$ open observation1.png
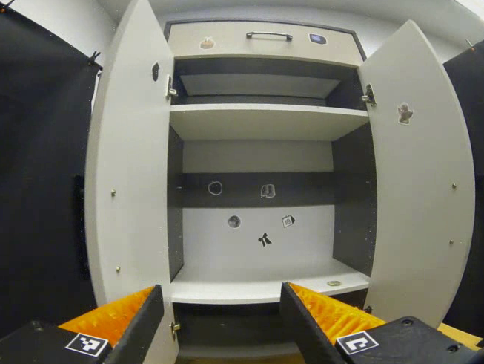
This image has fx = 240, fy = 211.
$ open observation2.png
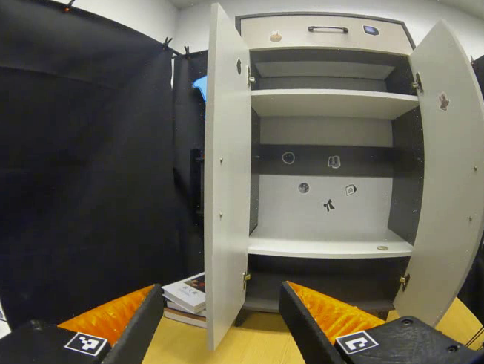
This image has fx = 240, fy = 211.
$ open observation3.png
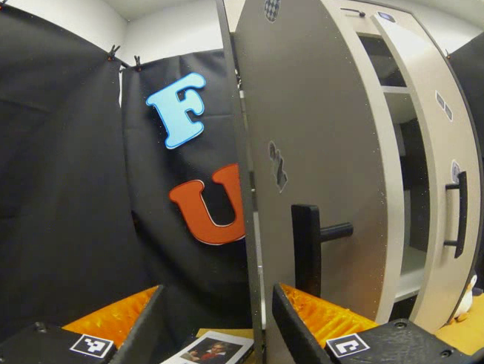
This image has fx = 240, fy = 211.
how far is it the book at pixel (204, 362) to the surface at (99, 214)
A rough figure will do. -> 63 cm
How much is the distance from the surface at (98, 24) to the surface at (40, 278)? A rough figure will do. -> 158 cm
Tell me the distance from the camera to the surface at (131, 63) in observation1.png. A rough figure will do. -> 25 cm
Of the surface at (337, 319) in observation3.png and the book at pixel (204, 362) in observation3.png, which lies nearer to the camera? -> The surface at (337, 319) in observation3.png
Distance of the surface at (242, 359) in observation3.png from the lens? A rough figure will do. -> 49 cm
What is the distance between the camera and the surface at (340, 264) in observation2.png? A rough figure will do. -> 77 cm
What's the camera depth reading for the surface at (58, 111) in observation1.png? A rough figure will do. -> 70 cm
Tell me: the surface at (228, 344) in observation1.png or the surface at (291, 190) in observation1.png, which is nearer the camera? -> The surface at (228, 344) in observation1.png
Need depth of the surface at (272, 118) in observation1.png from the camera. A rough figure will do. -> 53 cm
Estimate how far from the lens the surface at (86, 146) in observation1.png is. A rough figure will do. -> 89 cm
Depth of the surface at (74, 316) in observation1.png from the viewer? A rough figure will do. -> 67 cm
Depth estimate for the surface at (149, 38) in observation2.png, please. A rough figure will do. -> 91 cm
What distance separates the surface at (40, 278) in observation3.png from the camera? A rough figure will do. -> 43 cm
